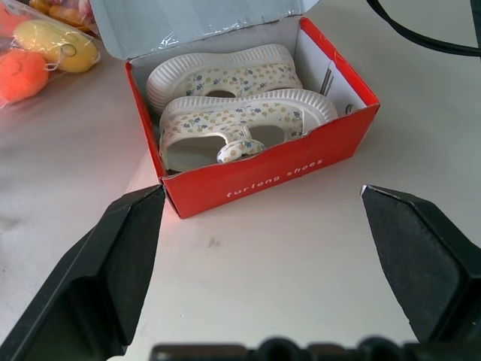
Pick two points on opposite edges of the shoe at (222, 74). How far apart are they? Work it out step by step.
Real size ≈ 14.5 cm
Opposite edges: (146, 88), (293, 62)
Apparent size = sqrt((293 - 146)^2 + (88 - 62)^2) = 149 px
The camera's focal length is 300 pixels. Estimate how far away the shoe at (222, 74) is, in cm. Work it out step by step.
Depth = focal length * real size / apparent size = 300 * 14.5 / 149 = 29.2 cm
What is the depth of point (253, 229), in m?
0.26
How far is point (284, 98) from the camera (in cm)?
24.2
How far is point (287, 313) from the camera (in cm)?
22.6
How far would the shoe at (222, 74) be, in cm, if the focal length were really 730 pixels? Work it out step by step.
Depth = focal length * real size / apparent size = 730 * 14.5 / 149 = 71.0 cm
